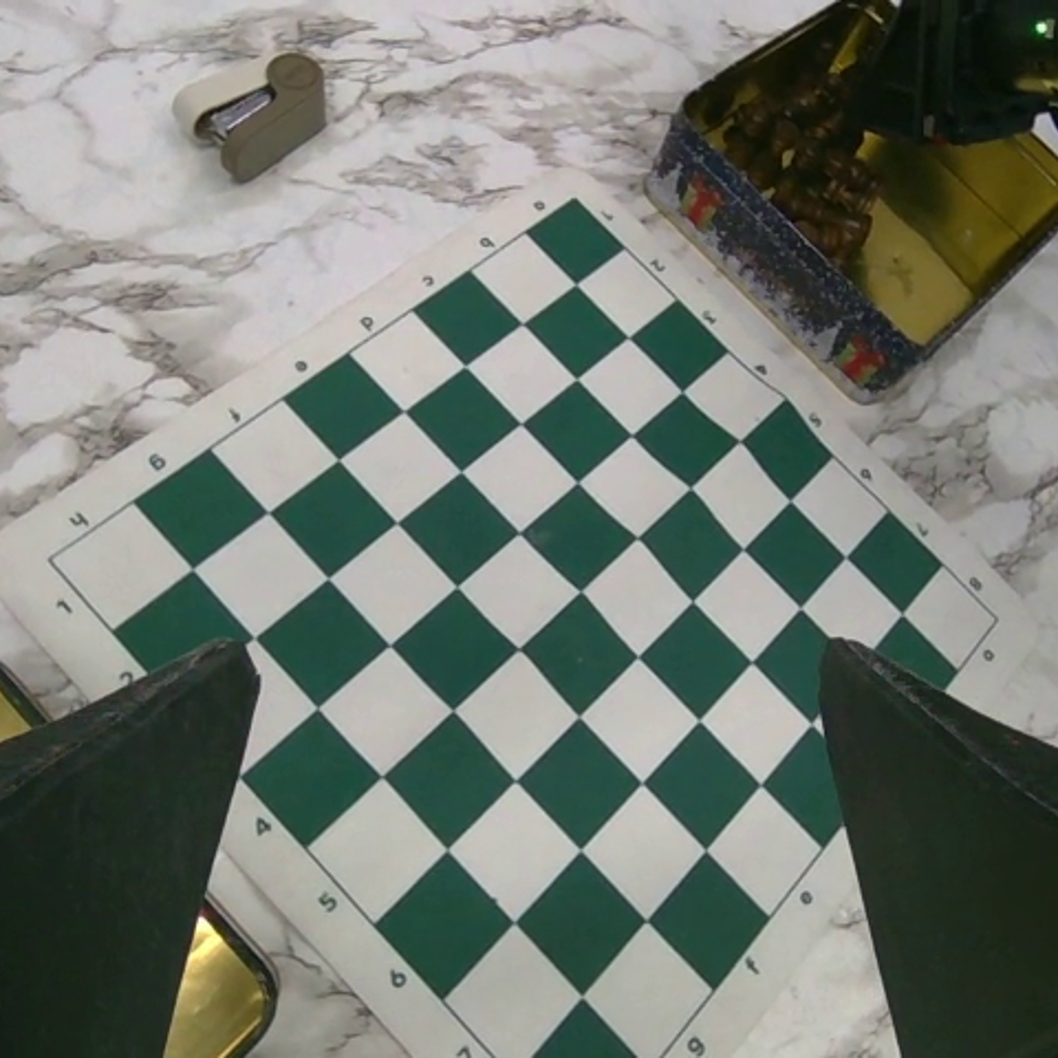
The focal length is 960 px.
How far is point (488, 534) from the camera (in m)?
0.409
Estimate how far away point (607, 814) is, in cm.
38.0
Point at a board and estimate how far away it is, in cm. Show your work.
Location: (534, 538)
Endpoints: (280, 353), (817, 937)
Span in pixels = √((817 − 280)² + (937 − 353)²) = 793 px
True span ≈ 33.3 cm
Depth = focal length × true span ÷ span in pixels = 960 × 33.3 ÷ 793 = 40.3 cm
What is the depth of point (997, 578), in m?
0.466
